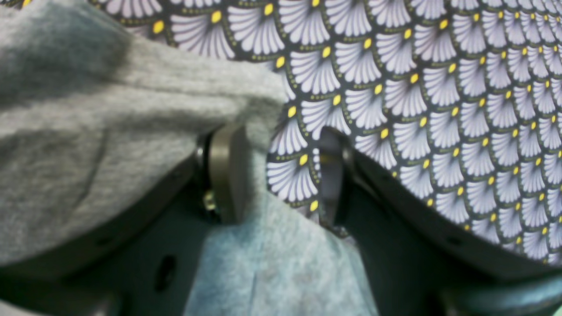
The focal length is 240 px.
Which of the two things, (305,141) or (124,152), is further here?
(305,141)

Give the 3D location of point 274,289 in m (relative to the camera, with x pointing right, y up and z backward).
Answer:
(-0.004, -0.063, -0.116)

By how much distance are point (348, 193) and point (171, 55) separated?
0.10m

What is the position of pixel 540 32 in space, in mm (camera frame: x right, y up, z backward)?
(191, 93, -173)

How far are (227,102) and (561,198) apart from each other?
0.27 metres

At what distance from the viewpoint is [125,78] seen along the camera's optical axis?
10.1cm

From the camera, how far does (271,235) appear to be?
0.12m

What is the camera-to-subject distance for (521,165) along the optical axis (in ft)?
0.58

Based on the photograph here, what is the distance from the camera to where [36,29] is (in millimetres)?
85

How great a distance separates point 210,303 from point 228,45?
124 mm

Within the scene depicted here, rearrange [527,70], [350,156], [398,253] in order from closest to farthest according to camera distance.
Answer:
[398,253] < [350,156] < [527,70]

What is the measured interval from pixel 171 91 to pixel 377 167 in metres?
0.09

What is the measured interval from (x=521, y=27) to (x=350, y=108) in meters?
0.15

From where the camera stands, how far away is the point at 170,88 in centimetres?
10.4

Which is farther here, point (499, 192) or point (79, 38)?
point (499, 192)

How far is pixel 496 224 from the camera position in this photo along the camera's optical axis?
6.98 inches

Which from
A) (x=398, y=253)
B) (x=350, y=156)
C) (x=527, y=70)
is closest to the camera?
(x=398, y=253)

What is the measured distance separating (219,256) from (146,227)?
0.06 metres

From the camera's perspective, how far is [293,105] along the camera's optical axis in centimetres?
13.2

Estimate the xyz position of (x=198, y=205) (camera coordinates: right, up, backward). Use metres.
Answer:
(-0.030, -0.017, -0.086)

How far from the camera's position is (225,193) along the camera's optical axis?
0.08m

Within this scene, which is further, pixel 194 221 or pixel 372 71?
pixel 372 71

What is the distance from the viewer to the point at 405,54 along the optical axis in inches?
5.78
